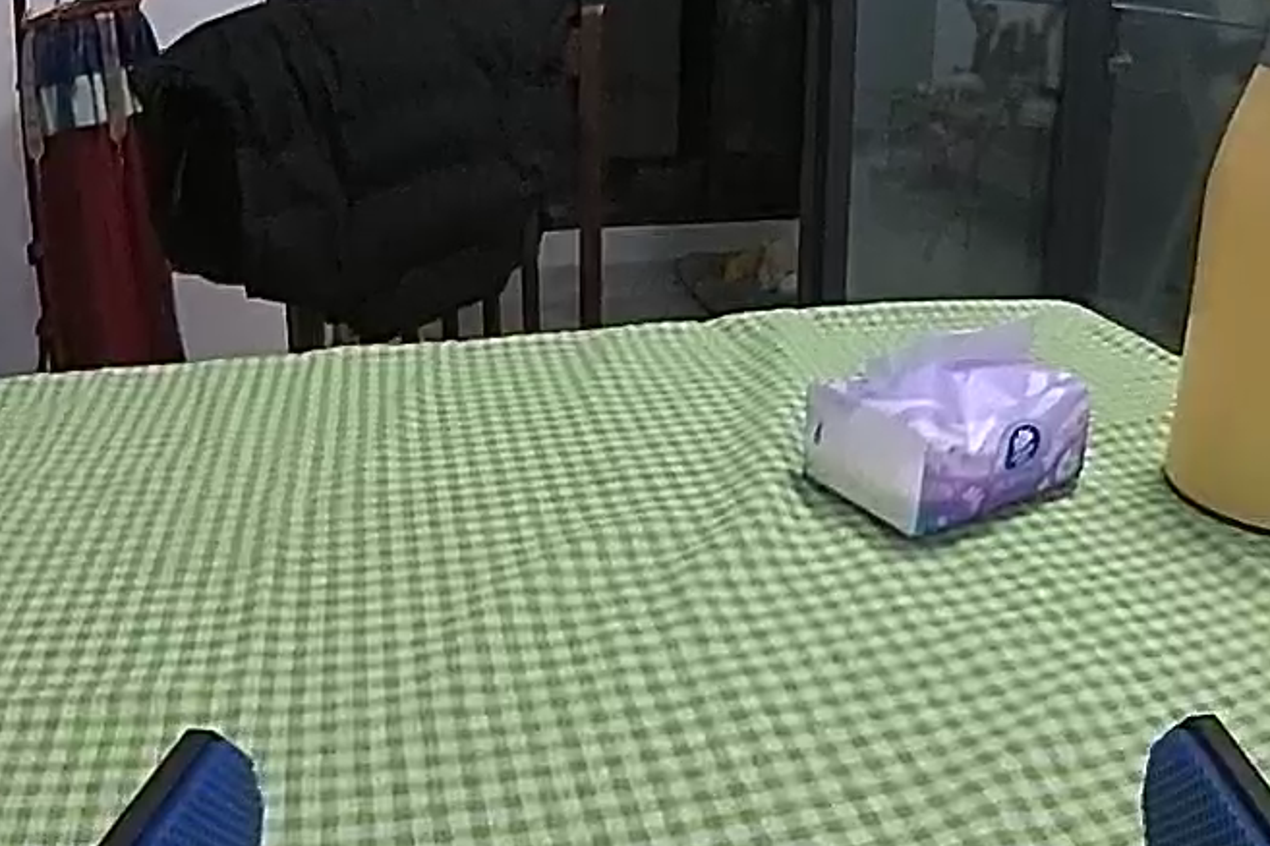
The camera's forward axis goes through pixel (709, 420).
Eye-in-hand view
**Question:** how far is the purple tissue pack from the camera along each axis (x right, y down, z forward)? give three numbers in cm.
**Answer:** (12.3, 1.2, 57.7)

